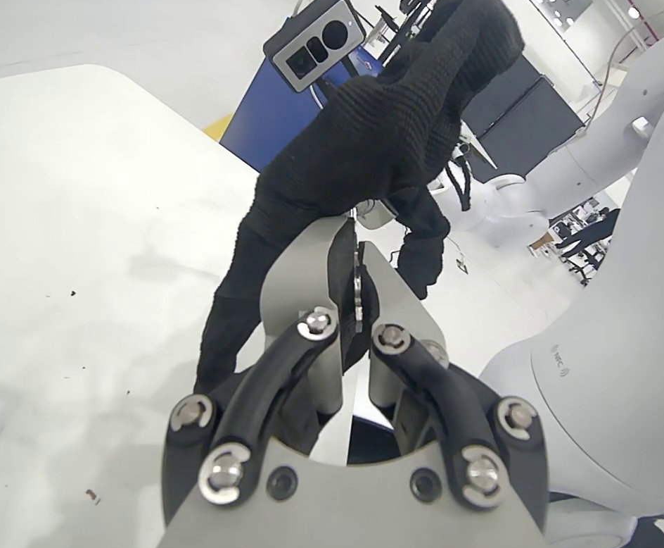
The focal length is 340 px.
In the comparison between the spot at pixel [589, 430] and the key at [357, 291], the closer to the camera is the key at [357, 291].
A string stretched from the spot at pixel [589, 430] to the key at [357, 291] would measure 34.9 cm.
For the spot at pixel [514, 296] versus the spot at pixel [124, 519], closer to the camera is the spot at pixel [124, 519].
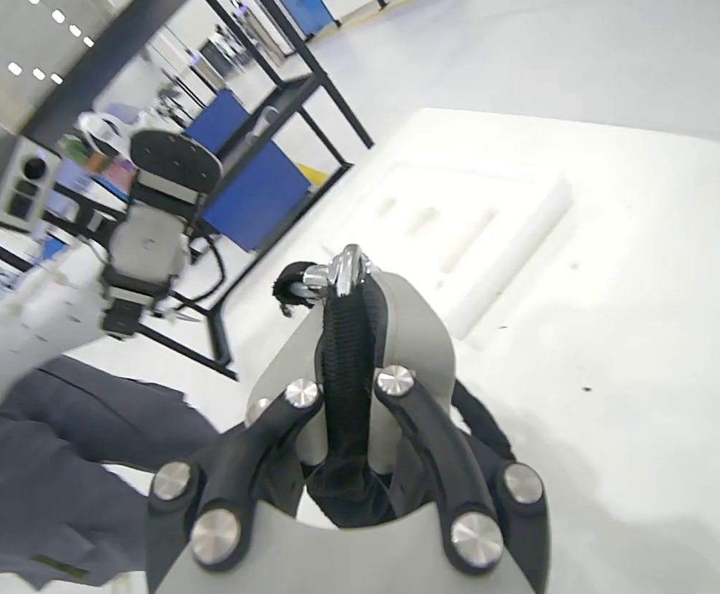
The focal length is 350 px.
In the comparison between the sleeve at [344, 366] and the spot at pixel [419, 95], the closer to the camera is the sleeve at [344, 366].
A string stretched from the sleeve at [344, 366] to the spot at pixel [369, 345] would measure 1.0 cm.
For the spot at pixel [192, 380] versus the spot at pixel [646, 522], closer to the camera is the spot at pixel [646, 522].
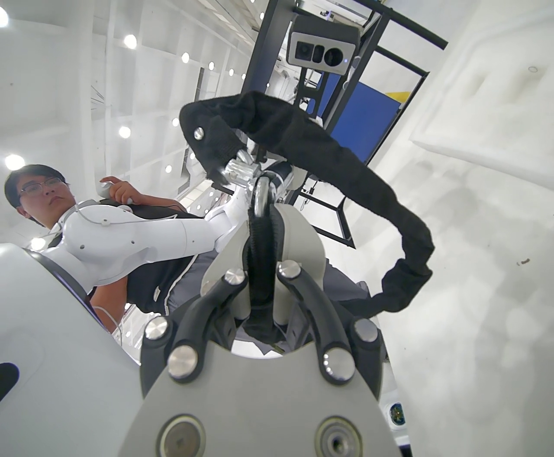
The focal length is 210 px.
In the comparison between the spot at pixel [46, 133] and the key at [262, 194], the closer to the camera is the key at [262, 194].
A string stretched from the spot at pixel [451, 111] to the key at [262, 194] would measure 38.9 cm.
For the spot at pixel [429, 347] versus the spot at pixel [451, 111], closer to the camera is the spot at pixel [429, 347].
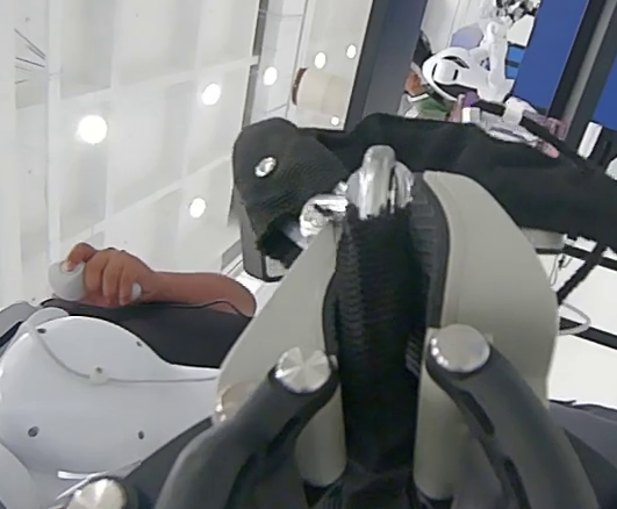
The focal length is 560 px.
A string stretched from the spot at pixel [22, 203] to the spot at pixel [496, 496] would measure 491.8 cm.
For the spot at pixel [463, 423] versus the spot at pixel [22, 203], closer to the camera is the spot at pixel [463, 423].
